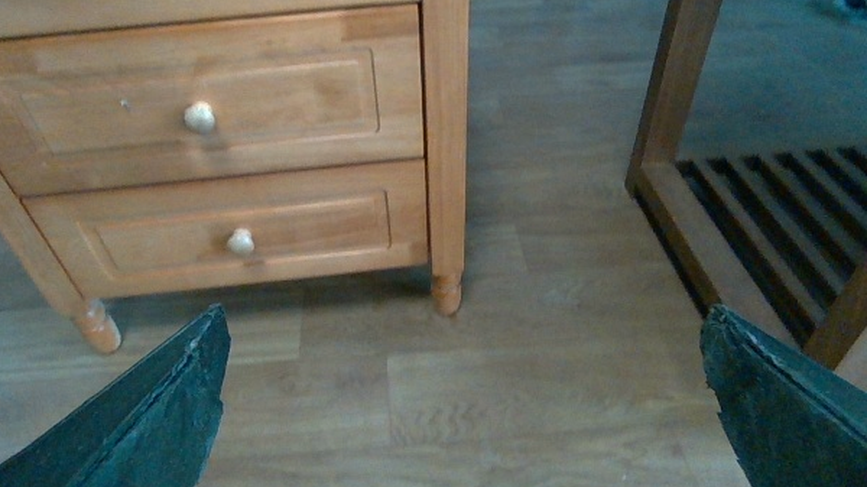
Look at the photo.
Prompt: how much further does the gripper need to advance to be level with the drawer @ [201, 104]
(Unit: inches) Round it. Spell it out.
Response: Fourteen inches.

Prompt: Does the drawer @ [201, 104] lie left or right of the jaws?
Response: Left.

